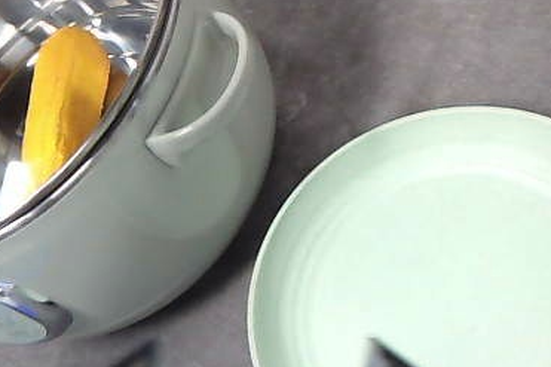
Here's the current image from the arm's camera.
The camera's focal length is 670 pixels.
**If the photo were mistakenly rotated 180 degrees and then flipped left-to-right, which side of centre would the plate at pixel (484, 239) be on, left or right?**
Right

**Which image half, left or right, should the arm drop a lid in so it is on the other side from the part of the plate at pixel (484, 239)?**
Left

